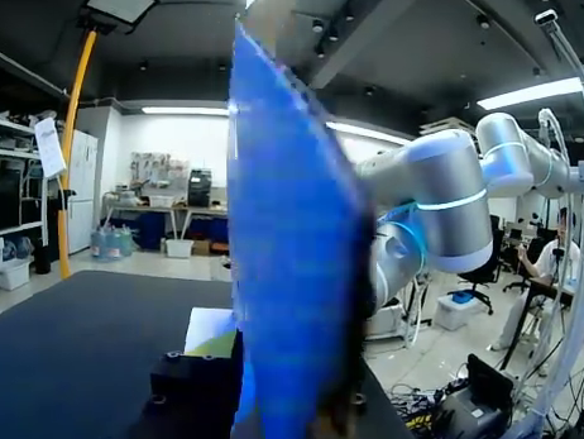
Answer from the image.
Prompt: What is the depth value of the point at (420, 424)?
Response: The depth is 84.0 centimetres.

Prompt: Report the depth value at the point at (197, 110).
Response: Maybe 443.8 centimetres.

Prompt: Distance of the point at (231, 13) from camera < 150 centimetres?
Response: no

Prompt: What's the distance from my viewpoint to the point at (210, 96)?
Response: 419.6 centimetres from the camera.

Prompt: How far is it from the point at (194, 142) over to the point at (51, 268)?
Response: ~329.0 centimetres

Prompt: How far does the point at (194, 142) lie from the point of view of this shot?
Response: 456.3 centimetres from the camera.

